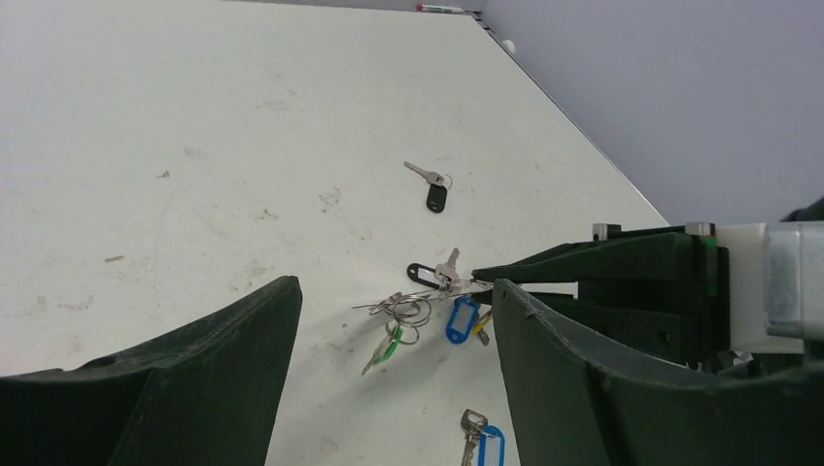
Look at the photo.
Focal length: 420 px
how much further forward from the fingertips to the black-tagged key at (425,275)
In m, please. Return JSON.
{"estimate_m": 0.16}

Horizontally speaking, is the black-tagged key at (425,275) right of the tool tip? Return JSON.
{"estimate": true}

